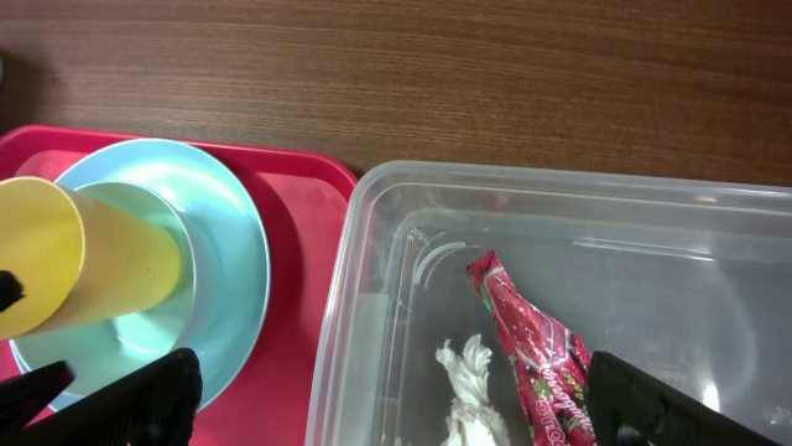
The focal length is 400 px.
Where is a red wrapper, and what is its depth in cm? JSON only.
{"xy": [548, 353], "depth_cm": 21.3}
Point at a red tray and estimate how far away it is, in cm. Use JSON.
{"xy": [298, 183], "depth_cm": 26.6}
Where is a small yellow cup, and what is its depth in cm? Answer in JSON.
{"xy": [92, 259], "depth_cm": 18.1}
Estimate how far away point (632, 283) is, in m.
0.228
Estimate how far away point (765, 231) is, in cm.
20.6
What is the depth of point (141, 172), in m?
0.273
